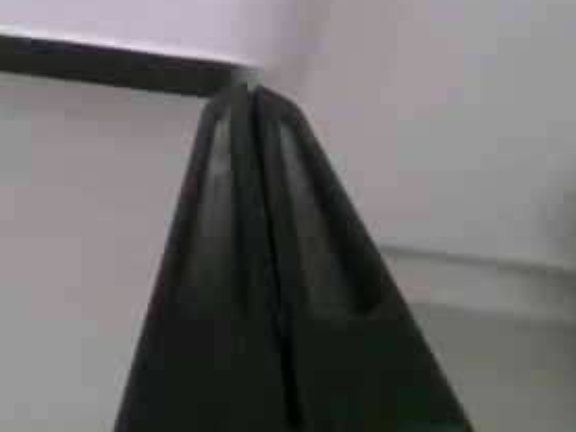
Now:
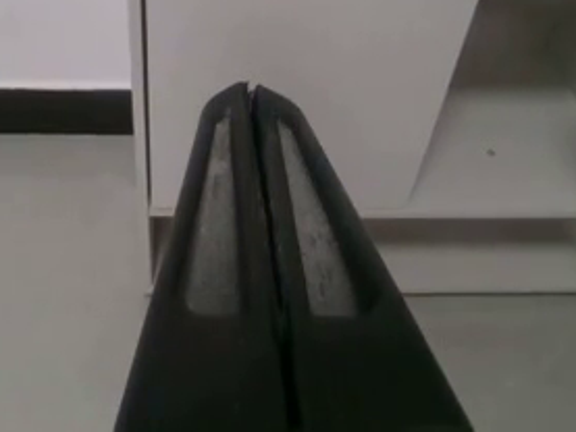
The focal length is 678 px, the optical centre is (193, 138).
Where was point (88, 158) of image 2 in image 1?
[186, 121]
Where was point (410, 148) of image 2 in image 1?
[510, 210]
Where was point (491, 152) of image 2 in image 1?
out of view
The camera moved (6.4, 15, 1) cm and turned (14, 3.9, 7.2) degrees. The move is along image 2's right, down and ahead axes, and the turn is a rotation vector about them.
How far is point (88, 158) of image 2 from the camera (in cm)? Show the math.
In image 1: (186, 121)
Lens distortion: small
Corrected for the turn = (186, 121) rotated by (-14, -3.9, -7.2) degrees = (147, 293)
Disparity in y = 293 - 158 = 135 px
Pixels from centre = 293 - 138 = 155 px
Depth = (focal length · move down - pixels from centre · move ahead) / disparity = (678 · 15 - 155 · 1) / 135 = (10170 - 155) / 135 = 10015 / 135 = 74.2 cm
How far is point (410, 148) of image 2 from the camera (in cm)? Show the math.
In image 1: (510, 210)
Lens distortion: small
Corrected for the turn = (510, 210) rotated by (-14, -3.9, -7.2) degrees = (487, 341)
Disparity in y = 341 - 148 = 193 px
Pixels from centre = 341 - 138 = 203 px
Depth = (focal length · move down - pixels from centre · move ahead) / disparity = (678 · 15 - 203 · 1) / 193 = (10170 - 203) / 193 = 9967 / 193 = 51.6 cm
